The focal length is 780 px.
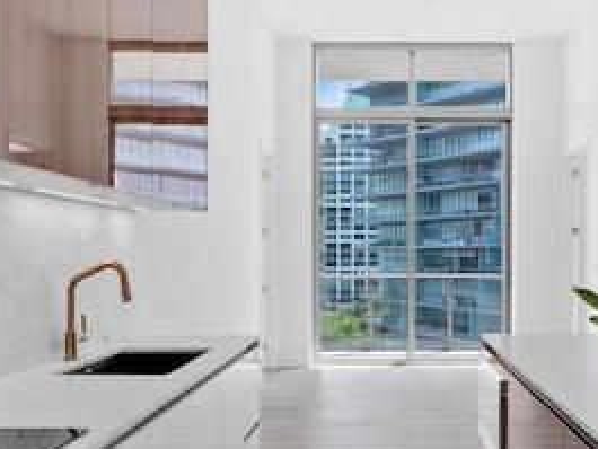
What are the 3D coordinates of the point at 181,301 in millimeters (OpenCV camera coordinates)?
(-631, 429, 4433)

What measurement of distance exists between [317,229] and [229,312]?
2.75m

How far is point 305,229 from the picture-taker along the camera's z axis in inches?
318

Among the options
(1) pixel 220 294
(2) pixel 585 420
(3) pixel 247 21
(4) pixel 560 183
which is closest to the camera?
(2) pixel 585 420

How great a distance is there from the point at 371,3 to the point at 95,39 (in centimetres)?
481

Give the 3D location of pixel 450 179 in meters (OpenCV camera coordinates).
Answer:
(1.62, -0.48, 8.19)

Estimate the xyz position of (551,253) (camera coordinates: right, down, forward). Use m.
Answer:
(2.58, 0.30, 7.69)

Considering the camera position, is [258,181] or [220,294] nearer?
[220,294]

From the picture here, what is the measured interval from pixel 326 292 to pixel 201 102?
511cm

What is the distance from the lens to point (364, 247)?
8.29 metres

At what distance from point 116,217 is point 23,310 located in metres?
0.93

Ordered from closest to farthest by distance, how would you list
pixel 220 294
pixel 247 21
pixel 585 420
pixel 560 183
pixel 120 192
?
1. pixel 585 420
2. pixel 120 192
3. pixel 220 294
4. pixel 247 21
5. pixel 560 183

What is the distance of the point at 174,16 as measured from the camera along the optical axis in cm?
298

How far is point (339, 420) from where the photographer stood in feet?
17.8

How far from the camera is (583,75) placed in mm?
6959

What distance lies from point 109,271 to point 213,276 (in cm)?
178

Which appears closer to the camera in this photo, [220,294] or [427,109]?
[220,294]

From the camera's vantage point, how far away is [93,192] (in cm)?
269

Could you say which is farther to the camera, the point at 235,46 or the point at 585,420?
the point at 235,46

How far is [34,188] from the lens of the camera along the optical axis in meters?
2.53

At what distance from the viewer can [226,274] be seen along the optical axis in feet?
18.3

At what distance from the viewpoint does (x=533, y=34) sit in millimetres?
7623

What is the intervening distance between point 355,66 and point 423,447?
186 inches
